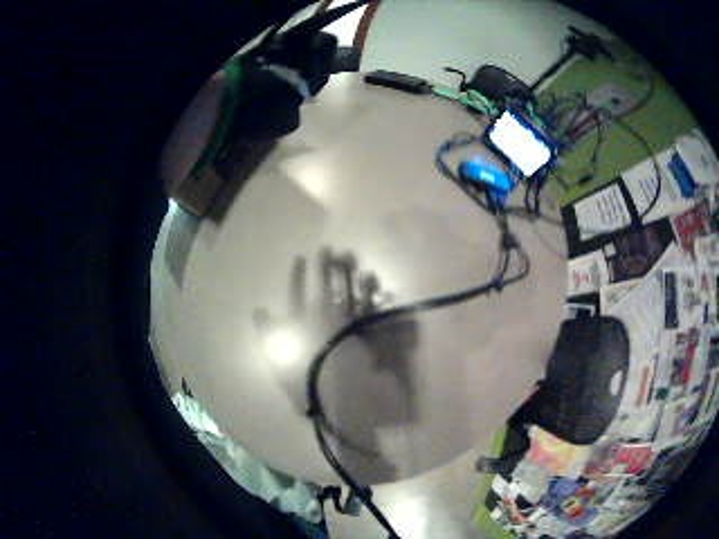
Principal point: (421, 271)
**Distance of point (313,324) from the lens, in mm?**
About 181mm

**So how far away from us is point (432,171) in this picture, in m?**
About 0.250m

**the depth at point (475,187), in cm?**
About 26.9cm

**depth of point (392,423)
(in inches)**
About 7.4in

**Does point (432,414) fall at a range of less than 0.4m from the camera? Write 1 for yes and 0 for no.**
1

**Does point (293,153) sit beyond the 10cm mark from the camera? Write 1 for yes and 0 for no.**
1

